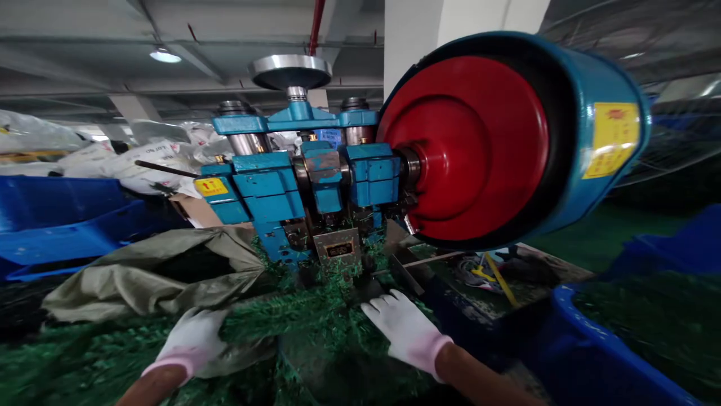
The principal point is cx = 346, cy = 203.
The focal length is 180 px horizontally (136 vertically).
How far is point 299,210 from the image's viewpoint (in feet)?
0.72

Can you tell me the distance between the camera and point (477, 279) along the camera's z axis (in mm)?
629

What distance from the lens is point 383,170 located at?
21.0 cm

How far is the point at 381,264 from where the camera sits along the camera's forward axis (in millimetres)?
544

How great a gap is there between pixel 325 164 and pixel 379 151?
77 millimetres

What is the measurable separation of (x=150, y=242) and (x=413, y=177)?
3.474ft

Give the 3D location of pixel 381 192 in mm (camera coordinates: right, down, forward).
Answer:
(45, -18, 226)

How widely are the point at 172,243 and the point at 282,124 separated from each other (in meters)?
0.85

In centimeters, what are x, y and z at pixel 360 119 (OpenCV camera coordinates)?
(2.2, -17.5, 27.9)

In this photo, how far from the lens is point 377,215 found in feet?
1.06

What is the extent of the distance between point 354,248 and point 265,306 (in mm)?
269

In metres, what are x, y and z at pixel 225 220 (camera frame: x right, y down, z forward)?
(-0.132, 0.025, 0.194)

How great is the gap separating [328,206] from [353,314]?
31.8cm

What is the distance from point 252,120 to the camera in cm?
24.7

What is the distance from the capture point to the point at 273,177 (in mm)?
181

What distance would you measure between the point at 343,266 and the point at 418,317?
0.19m

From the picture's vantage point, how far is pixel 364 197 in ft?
0.75

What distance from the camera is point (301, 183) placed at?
21.9 centimetres
